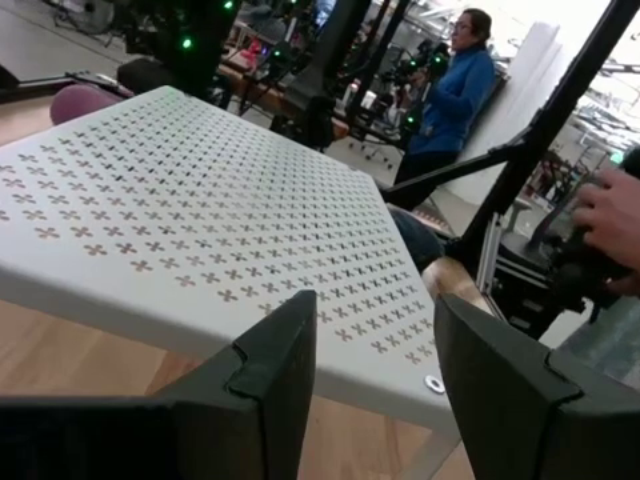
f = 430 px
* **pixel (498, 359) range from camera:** 2.8 inches
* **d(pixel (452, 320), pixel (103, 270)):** 4.6 inches
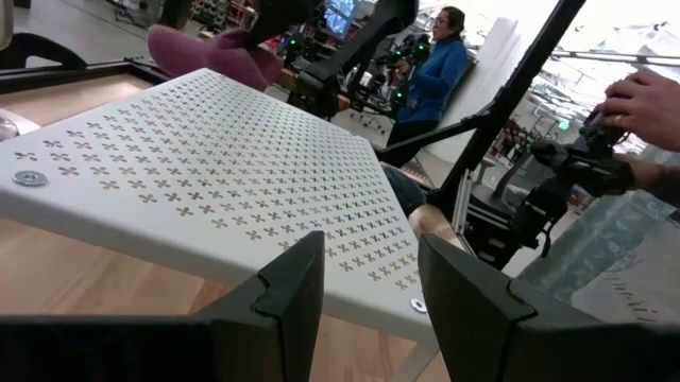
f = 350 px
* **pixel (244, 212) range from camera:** 6.3 inches
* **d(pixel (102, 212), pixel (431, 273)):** 4.9 inches
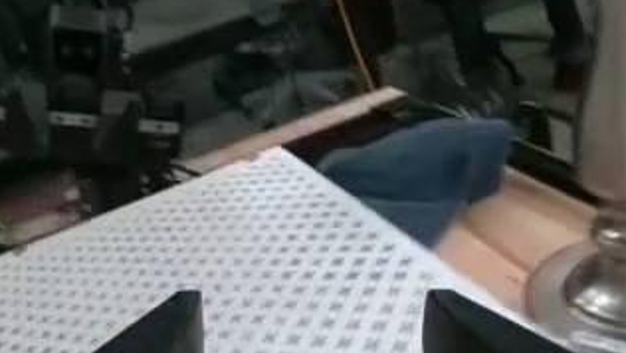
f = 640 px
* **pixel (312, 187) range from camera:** 15.4 inches
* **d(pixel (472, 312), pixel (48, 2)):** 20.8 inches
